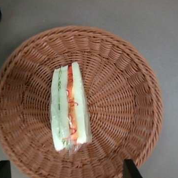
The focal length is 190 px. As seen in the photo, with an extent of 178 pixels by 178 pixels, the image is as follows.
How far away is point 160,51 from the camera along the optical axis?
0.362 metres

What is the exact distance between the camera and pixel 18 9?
36.3cm

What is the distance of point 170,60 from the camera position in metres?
0.363

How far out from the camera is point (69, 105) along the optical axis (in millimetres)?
287

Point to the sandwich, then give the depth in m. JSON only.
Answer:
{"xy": [70, 110], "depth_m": 0.281}

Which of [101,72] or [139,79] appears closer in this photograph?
[139,79]

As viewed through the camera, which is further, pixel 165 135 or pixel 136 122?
pixel 165 135

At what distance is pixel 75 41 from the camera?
0.331m

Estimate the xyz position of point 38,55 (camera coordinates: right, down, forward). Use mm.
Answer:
(-88, -58, 342)

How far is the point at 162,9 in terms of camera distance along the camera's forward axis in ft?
1.160

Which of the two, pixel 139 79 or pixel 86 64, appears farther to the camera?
pixel 86 64

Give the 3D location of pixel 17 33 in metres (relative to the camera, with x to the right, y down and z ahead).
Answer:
(-0.134, -0.103, 0.368)

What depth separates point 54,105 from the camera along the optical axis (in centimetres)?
29.3

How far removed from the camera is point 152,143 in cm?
32.3

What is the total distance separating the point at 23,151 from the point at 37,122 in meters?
0.061

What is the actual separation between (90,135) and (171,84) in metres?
0.188

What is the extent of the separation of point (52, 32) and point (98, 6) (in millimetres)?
106

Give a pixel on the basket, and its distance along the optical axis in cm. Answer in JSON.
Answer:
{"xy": [130, 102], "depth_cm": 36.1}

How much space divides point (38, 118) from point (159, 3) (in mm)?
309
